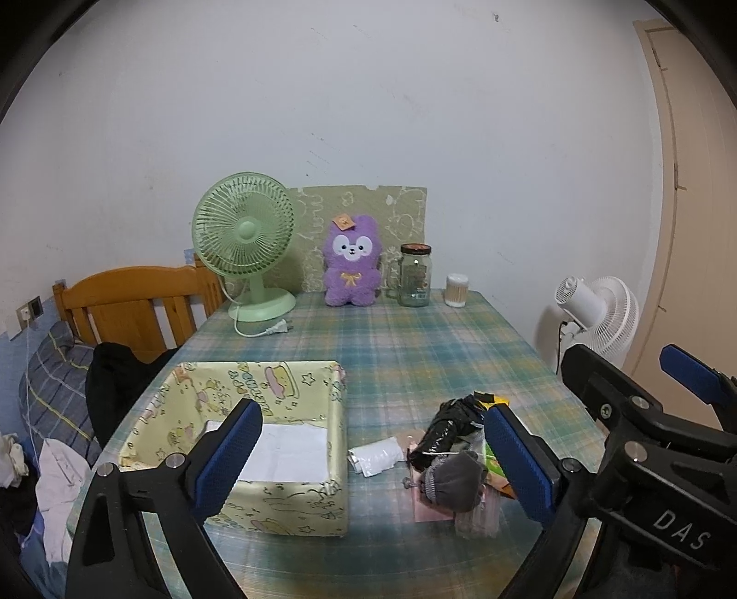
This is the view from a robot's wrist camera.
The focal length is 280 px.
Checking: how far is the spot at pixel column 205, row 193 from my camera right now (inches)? Roughly 16.5 in.
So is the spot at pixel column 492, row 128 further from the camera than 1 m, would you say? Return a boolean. False
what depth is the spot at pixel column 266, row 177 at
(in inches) Roughly 18.2 in.
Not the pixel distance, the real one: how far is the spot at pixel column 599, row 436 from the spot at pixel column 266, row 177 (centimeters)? Roughly 70.3 cm.
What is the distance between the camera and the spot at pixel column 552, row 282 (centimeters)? Roughly 78.7 cm.
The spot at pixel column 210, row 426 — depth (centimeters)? Roughly 30.5 cm.
